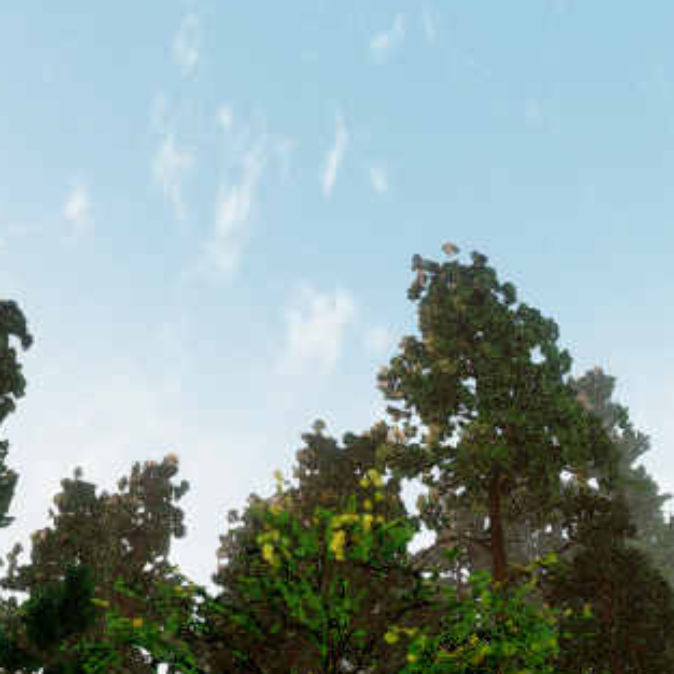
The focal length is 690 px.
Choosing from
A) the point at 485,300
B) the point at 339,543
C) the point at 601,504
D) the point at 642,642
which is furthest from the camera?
the point at 485,300

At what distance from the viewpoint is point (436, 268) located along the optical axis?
210 feet

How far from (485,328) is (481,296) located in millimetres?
3328

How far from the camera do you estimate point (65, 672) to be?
2085 centimetres

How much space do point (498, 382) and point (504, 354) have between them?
5796 mm

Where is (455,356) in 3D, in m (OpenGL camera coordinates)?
(9.67, -1.51, -55.56)

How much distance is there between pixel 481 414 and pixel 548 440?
5.89 meters

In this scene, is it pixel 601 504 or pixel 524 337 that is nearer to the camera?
pixel 601 504

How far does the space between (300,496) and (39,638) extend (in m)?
34.3

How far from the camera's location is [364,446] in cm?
6131

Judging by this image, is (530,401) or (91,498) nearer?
(91,498)

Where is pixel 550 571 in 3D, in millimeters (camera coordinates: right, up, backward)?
(15529, -16926, -50336)

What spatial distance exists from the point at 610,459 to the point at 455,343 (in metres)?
14.8

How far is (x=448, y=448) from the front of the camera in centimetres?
5096

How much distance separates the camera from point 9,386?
136 feet

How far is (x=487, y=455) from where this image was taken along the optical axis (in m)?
46.2

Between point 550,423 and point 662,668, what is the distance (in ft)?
55.0

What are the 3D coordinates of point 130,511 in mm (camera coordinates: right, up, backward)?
(-16169, -13658, -55400)

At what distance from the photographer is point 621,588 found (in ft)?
152

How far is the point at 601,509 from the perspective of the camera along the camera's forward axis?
52164mm

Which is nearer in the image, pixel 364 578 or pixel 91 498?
pixel 91 498

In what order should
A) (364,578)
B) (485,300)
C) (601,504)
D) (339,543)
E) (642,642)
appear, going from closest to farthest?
(339,543), (642,642), (601,504), (364,578), (485,300)

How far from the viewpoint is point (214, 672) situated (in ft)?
140
